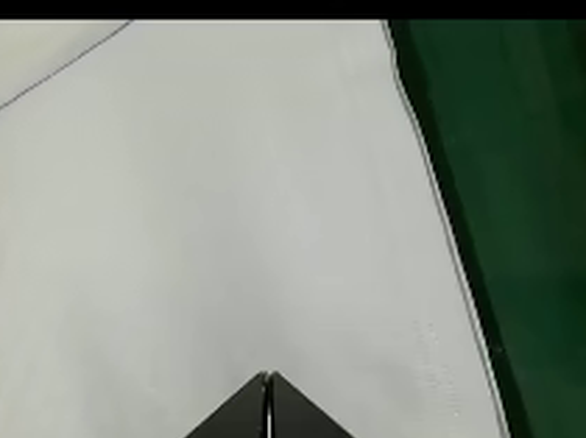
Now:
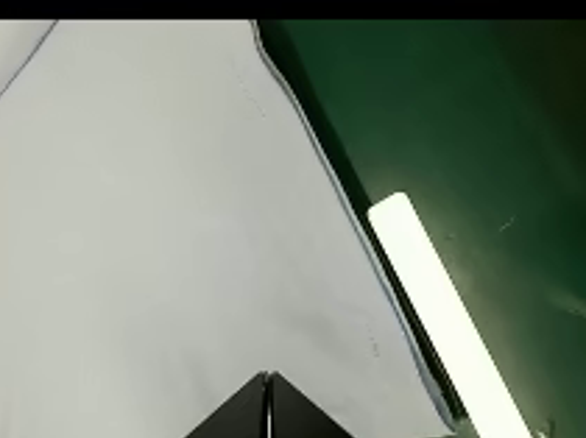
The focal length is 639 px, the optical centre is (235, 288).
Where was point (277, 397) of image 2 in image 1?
on the gripper
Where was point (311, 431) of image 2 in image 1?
on the gripper
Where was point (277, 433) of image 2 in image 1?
on the gripper
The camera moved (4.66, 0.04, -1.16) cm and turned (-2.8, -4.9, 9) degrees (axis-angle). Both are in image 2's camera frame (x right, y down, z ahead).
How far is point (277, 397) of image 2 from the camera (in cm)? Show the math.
In image 1: it moves with the camera, so can't triangulate
Depth by eye ≈ 14.9 cm
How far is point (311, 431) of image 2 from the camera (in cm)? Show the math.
In image 1: it moves with the camera, so can't triangulate
Depth by eye ≈ 12.9 cm
